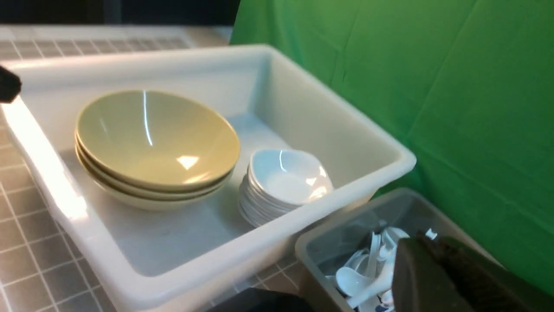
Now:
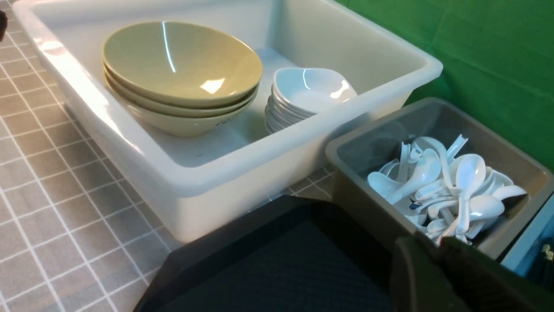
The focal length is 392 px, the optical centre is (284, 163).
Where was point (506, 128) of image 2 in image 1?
[474, 227]
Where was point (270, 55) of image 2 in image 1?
[251, 122]
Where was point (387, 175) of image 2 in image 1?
[355, 269]
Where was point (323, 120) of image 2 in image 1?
[294, 219]
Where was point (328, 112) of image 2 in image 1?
[300, 210]
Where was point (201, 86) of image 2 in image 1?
[177, 159]
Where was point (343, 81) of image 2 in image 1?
[319, 167]
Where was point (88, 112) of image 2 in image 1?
[50, 202]
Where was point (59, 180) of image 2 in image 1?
[13, 256]
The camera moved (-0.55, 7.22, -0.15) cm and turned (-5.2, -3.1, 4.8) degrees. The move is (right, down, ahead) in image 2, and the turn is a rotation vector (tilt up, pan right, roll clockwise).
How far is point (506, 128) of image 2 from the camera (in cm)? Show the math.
Same point in image 1: (474, 227)
Lens distortion: small
Corrected for the turn = (474, 227) rotated by (5.2, 3.1, -4.8) degrees = (502, 175)
Parallax in y = 175 − 128 = 47 px
Pixels from centre = 175 − 163 = 12 px
Depth = (focal length × move down − pixels from centre × move ahead) ÷ parallax = (392 × 7.22 − 12 × (-0.15)) ÷ 47 = (2830.24 − (-1.8)) ÷ 47 = 2832.04 ÷ 47 = 60.3 cm
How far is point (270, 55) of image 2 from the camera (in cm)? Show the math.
Same point in image 1: (251, 122)
Lens distortion: small
Corrected for the turn = (251, 122) rotated by (5.2, 3.1, -4.8) degrees = (267, 88)
Parallax in y = 88 − 55 = 33 px
Pixels from centre = 88 − 163 = -75 px
Depth = (focal length × move down − pixels from centre × move ahead) ÷ parallax = (392 × 7.22 − (-75) × (-0.15)) ÷ 33 = (2830.24 − 11.25) ÷ 33 = 2818.99 ÷ 33 = 85.4 cm
